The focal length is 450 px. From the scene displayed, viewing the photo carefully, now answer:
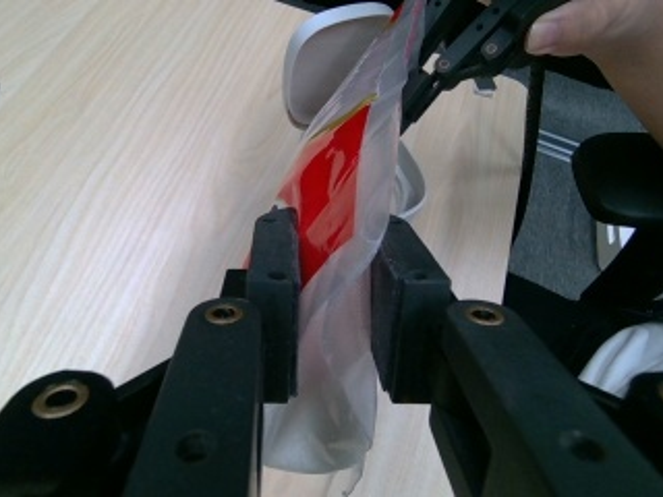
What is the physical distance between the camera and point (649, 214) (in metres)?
0.38

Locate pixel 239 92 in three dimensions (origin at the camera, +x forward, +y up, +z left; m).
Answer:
(0.438, 0.155, 0.092)

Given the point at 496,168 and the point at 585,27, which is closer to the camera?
the point at 585,27

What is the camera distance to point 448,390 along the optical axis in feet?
0.26

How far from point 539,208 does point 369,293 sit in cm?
125.3

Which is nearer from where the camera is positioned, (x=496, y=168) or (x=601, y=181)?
(x=601, y=181)

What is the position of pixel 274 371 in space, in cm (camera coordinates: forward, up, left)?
(8.7, -2.4, 1.1)

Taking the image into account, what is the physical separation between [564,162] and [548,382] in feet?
4.67

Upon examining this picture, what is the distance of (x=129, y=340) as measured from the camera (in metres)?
0.32

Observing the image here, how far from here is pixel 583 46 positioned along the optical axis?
0.801ft

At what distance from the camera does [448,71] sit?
224mm

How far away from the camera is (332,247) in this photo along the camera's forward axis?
0.319 feet

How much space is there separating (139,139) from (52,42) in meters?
0.16

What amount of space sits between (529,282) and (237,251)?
1.060 ft

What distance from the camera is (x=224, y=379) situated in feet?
0.20

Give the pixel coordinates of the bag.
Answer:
(336, 220)

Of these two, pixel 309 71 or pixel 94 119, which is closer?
pixel 309 71

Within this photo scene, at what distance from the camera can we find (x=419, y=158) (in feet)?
1.44
